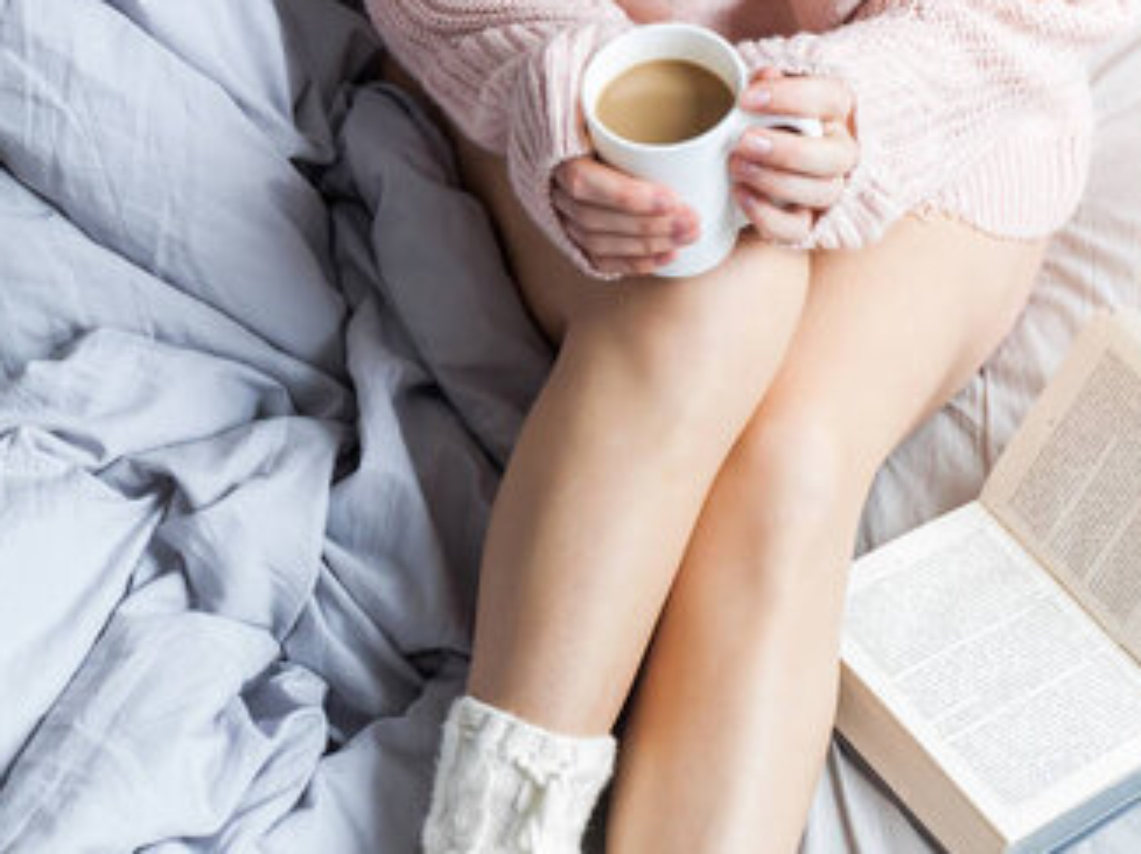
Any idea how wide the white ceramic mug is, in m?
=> ~0.09 meters.
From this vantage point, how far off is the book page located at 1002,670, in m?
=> ~1.40 meters.
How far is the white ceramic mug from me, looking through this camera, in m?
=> ~1.19 meters.
